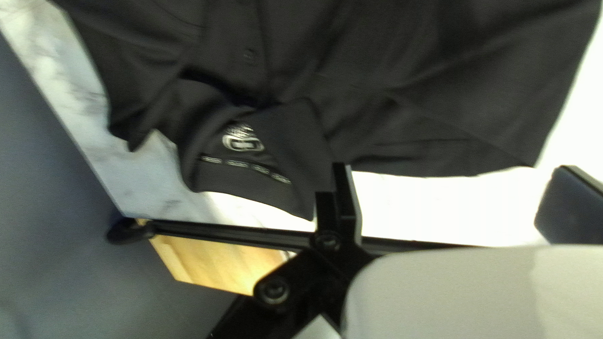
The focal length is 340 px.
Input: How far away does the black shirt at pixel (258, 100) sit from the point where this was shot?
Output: 12 in
